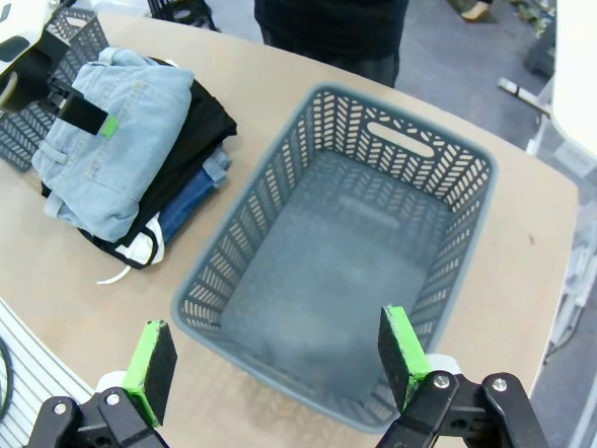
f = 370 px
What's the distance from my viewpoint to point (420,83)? Approx. 1.675 m
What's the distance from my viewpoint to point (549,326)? Approx. 0.402 m
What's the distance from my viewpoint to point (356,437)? Approx. 0.371 m
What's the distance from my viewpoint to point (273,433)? Approx. 0.376 m
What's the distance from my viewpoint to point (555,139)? Approx. 1.437 m
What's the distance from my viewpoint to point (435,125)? Approx. 0.369 m
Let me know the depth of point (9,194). Approx. 0.510 m
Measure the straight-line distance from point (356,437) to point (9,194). Approx. 0.666 m
